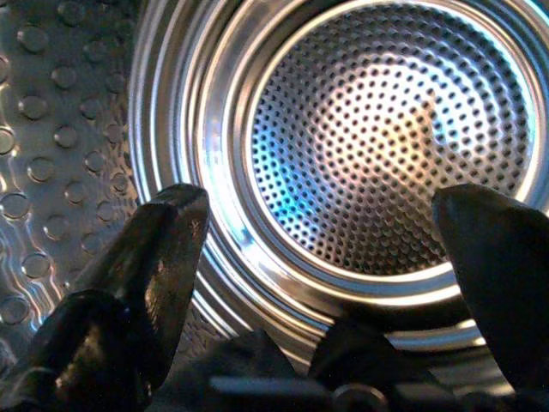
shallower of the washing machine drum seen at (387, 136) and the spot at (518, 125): spot at (518, 125)
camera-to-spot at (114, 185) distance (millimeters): 410
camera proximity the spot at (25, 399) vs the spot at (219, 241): spot at (25, 399)
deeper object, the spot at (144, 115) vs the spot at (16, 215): spot at (144, 115)
